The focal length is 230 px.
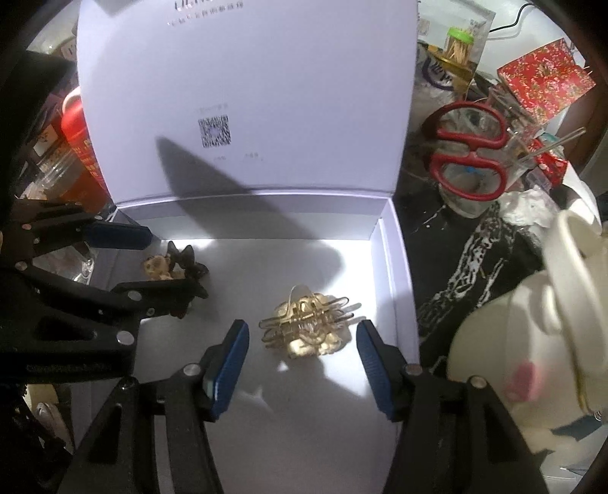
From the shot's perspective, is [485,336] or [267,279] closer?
[485,336]

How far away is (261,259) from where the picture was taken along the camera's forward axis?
0.162 metres

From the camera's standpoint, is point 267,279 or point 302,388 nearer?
point 302,388

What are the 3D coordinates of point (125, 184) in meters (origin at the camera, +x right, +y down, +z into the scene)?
(-0.117, -0.045, 0.109)

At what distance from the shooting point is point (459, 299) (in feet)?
0.487

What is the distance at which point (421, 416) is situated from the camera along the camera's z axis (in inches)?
1.87

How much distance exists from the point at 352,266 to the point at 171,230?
0.454 feet

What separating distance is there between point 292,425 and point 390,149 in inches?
6.41

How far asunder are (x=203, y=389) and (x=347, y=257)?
0.408 feet

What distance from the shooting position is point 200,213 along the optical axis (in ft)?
0.443

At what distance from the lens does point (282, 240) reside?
16.7 centimetres

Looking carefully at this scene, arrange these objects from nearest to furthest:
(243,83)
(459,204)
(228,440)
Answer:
(243,83), (228,440), (459,204)

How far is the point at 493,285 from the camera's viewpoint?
0.496 ft

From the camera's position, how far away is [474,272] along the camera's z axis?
0.519 feet

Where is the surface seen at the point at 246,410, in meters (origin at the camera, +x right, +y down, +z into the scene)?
(-0.037, 0.097, 0.115)

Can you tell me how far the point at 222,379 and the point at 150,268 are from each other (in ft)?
0.317

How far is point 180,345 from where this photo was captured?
133 millimetres
